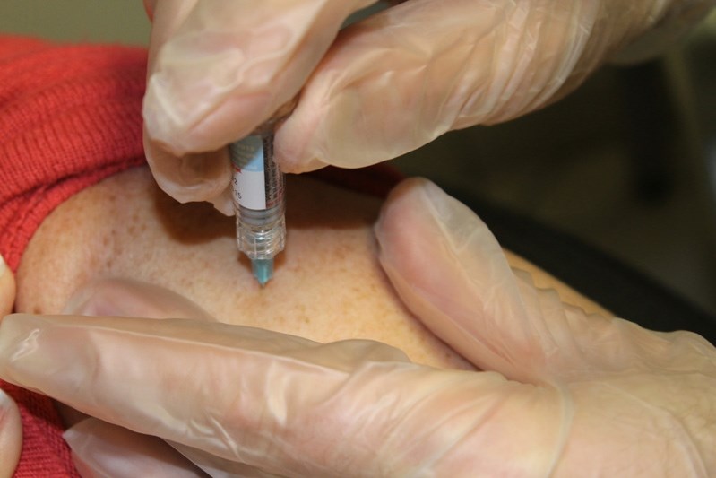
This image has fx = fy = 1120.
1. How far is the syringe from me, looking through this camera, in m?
0.197
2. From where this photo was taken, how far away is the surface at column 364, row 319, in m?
0.216
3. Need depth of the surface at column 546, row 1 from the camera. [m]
0.214
